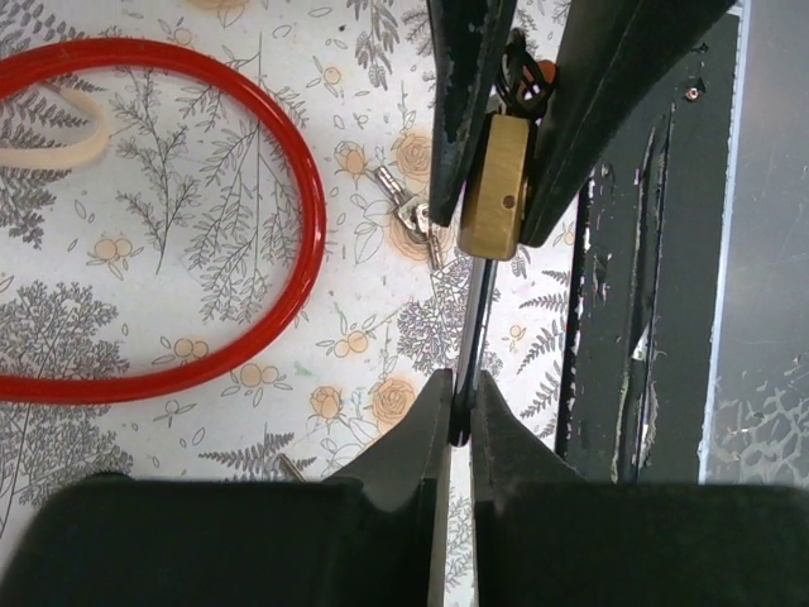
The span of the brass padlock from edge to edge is 0.4 in.
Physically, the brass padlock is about 1.0 in in length.
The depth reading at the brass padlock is 3.9 in.
